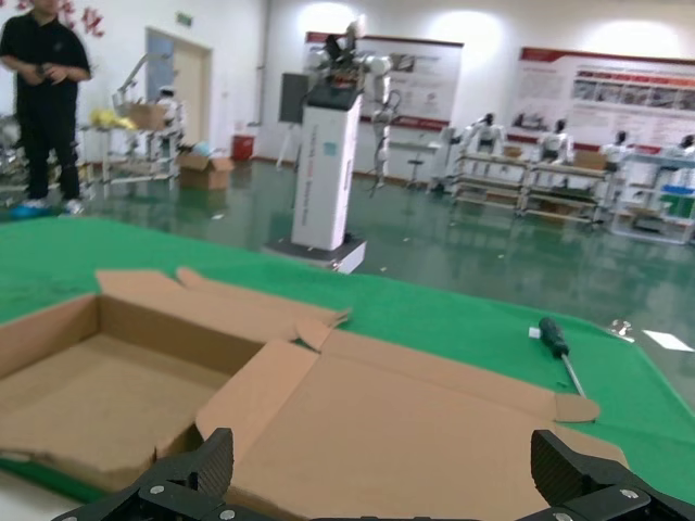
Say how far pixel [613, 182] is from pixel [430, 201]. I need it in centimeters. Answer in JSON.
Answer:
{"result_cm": 250.8}
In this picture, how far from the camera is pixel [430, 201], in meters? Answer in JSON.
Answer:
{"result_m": 6.176}
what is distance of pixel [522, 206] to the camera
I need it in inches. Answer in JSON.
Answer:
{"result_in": 244.0}
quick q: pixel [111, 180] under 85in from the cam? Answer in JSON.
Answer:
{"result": false}
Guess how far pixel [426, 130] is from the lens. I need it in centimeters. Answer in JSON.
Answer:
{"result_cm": 674.4}
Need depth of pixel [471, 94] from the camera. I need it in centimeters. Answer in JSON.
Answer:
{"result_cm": 647.0}
